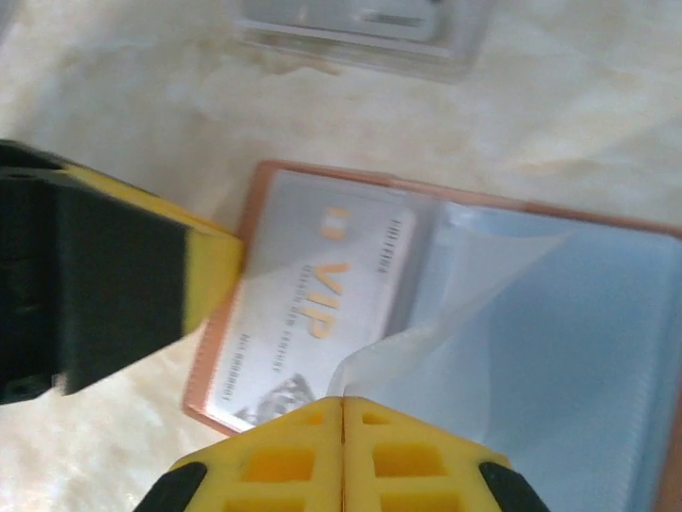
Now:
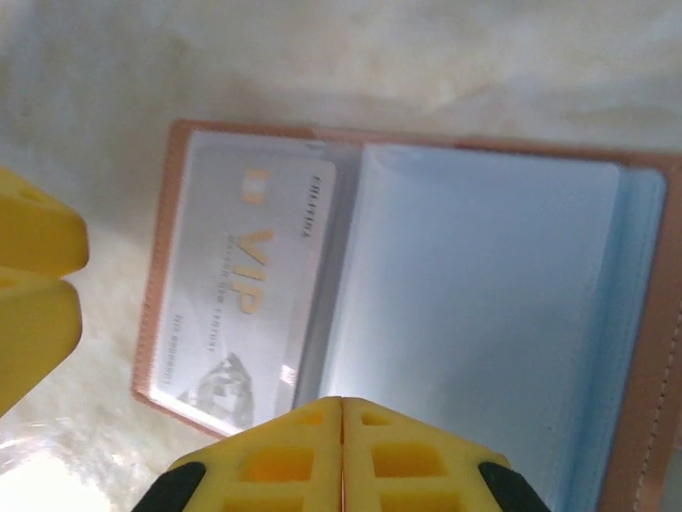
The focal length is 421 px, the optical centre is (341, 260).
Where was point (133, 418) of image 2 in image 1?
[181, 435]
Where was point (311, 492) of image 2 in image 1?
on the gripper
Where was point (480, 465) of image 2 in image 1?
on the gripper
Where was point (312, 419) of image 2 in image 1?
on the gripper
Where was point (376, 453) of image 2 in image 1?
on the gripper
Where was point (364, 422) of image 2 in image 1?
on the gripper
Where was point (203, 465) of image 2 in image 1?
on the gripper
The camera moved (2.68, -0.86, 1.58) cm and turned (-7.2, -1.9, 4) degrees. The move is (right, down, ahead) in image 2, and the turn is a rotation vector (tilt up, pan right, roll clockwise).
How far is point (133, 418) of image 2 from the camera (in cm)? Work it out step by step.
Match in image 1: (181, 435)
Lens distortion: small
Corrected for the turn = (181, 435) rotated by (7.2, 1.9, -4) degrees = (213, 384)
Disparity in x = 213 - 133 = 80 px
Pixels from centre = 213 - 341 = -128 px
Depth = (focal length * move right - pixels from centre * move ahead) / disparity = (421 * 2.68 - (-128) * 1.58) / 80 = (1128.28 - (-202.24)) / 80 = 1330.52 / 80 = 16.6 cm
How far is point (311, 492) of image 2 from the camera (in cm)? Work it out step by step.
Match in image 1: it moves with the camera, so can't triangulate
Estimated depth: about 5.7 cm
